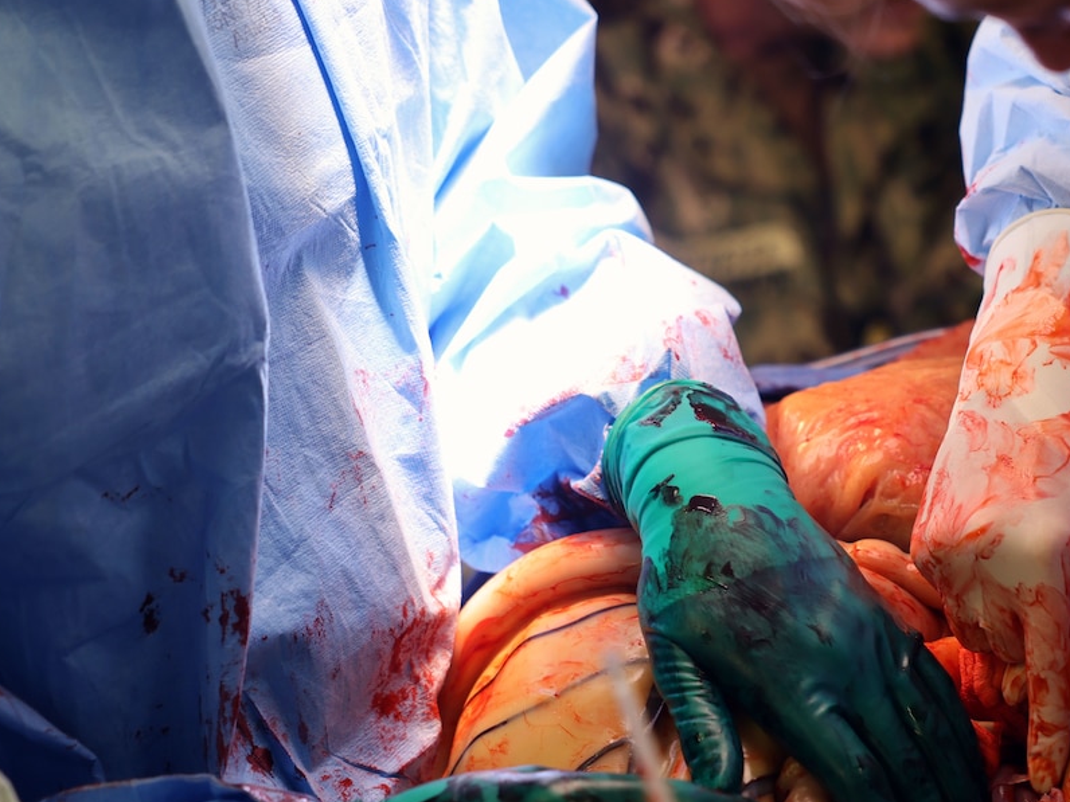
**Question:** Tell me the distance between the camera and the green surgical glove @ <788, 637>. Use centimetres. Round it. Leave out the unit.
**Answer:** 89

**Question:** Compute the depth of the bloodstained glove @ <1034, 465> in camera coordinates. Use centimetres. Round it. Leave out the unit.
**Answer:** 91

